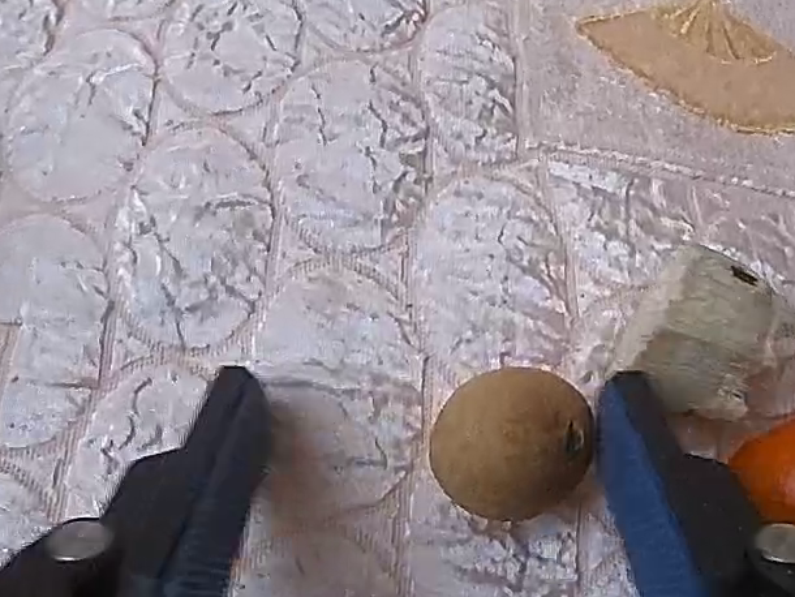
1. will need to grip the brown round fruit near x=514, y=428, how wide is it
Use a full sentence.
Measured across, the brown round fruit near x=514, y=428 comes to 2.4 cm.
